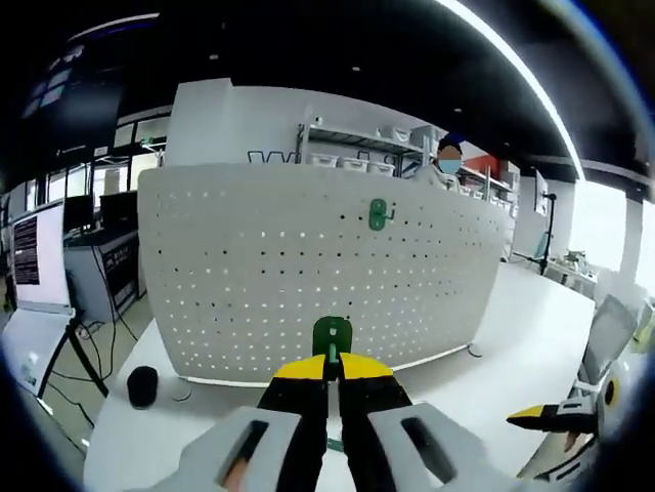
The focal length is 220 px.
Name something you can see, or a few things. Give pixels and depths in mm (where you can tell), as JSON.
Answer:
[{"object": "white perforated mounting plate", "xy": [307, 277], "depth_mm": 298}, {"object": "white table", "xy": [512, 328]}, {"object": "person", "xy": [446, 164]}]

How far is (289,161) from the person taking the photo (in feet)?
8.190

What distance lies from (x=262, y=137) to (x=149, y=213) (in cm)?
256.5

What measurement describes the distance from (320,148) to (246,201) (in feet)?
8.629

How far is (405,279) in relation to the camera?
0.341 m

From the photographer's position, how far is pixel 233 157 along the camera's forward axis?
226.5 cm

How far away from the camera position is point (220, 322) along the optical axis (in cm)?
28.5

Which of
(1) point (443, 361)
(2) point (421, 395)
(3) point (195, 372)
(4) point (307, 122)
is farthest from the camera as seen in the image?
(4) point (307, 122)

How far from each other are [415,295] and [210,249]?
13.12 inches

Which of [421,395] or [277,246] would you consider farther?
[421,395]

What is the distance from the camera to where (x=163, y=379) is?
27.4 centimetres

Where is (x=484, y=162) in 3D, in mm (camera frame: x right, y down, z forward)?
(2958, -1726, 3086)

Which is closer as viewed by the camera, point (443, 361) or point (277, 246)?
point (277, 246)

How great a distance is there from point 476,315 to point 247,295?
515 millimetres

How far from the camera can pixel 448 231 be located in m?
0.339

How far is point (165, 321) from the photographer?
0.856 ft

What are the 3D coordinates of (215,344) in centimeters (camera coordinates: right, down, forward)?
(-18.3, 14.7, 29.2)

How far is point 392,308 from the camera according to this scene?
0.350m
